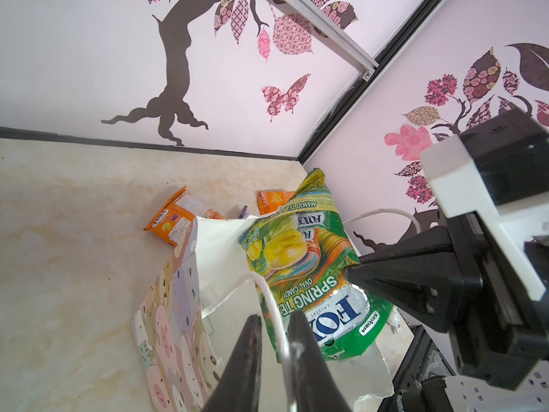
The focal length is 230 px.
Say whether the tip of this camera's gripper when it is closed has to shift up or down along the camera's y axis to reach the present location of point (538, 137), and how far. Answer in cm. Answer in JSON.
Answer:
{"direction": "up", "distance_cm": 7.3}

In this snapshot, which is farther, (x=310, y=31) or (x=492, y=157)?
(x=310, y=31)

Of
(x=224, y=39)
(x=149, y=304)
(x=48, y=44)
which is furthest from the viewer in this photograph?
(x=224, y=39)

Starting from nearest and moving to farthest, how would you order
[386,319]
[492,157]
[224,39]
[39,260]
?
[492,157], [386,319], [39,260], [224,39]

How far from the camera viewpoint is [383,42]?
744mm

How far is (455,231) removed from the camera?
165 millimetres

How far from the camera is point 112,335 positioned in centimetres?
33.3

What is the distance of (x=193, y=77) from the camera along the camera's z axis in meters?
0.535

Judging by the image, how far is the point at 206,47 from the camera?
19.60 inches

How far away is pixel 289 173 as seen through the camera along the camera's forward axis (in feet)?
2.893

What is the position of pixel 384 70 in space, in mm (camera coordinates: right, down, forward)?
(382, -440, 783)

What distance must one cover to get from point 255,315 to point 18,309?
382 mm

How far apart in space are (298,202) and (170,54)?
17.68 inches

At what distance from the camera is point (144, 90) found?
49.9 centimetres

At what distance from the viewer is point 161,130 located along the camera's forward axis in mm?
591

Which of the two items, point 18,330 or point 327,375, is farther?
point 18,330

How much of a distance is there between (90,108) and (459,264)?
24.91 inches

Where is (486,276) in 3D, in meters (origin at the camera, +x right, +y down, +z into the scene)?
(0.133, 0.041, 0.146)

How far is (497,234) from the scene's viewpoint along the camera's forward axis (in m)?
0.118

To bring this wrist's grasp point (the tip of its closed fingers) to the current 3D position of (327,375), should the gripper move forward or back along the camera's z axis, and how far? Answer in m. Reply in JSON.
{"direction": "back", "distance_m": 0.031}

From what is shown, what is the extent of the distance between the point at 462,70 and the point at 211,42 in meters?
0.702

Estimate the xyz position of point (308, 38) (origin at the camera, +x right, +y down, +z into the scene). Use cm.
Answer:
(9.2, -42.6, 60.7)

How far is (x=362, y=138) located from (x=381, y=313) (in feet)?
2.515

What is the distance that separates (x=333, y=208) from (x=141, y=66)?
489 millimetres

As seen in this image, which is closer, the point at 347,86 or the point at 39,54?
the point at 39,54

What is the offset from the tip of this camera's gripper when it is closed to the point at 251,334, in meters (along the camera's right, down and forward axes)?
(-0.007, -0.007, -0.017)

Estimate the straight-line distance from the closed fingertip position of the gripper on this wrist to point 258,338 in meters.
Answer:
0.017
